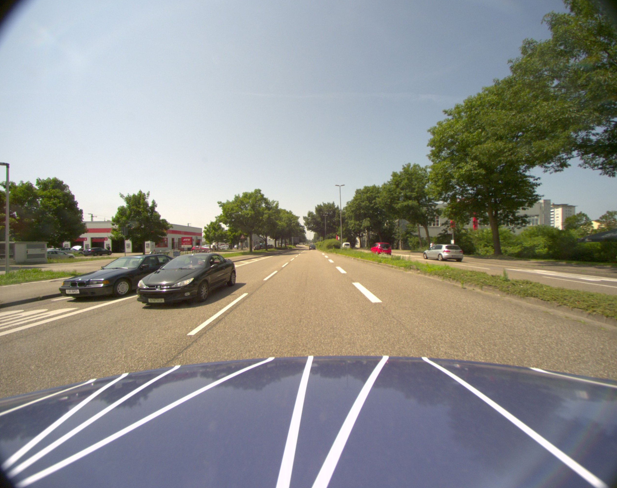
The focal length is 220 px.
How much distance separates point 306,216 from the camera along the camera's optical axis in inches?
2801

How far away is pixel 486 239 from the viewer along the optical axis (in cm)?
3505

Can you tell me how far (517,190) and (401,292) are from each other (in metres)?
18.0

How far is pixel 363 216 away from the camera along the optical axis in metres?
53.2

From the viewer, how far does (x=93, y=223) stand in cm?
4954

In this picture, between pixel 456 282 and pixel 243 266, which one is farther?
pixel 243 266

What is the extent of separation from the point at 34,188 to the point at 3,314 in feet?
86.7

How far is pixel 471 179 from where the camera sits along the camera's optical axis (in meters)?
21.6

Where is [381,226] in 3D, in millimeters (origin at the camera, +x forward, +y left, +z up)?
(55946, -18488, 4481)

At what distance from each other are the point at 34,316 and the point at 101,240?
58.2 metres

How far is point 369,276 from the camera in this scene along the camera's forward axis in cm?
1075

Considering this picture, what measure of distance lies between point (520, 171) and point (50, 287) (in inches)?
1334

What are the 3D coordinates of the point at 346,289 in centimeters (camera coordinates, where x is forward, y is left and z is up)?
(792, -136, -164)

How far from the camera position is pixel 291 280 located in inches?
407

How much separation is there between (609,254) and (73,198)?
167 ft

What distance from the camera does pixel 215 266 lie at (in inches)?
329

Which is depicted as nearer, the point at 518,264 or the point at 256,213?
the point at 518,264

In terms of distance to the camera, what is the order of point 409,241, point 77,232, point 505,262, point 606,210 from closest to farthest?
point 505,262, point 77,232, point 409,241, point 606,210

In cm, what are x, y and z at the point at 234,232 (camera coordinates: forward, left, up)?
(6276, 2071, 317)

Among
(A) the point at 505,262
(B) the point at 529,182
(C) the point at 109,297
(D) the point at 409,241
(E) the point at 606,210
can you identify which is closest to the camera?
(C) the point at 109,297

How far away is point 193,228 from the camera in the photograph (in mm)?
66786

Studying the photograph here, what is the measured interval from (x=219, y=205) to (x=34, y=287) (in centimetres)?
2576

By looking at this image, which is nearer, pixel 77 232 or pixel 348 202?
pixel 77 232
